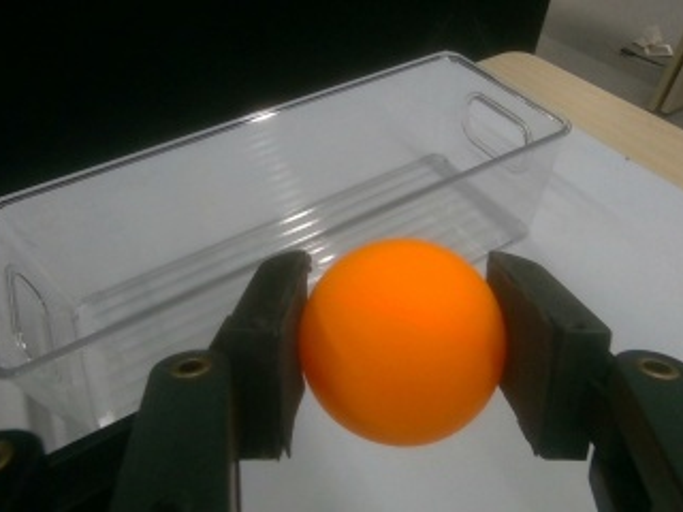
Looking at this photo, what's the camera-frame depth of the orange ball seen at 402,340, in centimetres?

about 6.9 centimetres

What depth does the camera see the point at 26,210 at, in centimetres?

about 21.3 centimetres

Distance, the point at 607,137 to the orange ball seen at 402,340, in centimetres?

about 37.8 centimetres

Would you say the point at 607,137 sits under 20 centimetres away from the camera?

no

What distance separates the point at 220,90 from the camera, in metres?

about 1.093 metres

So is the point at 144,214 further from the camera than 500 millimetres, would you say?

no

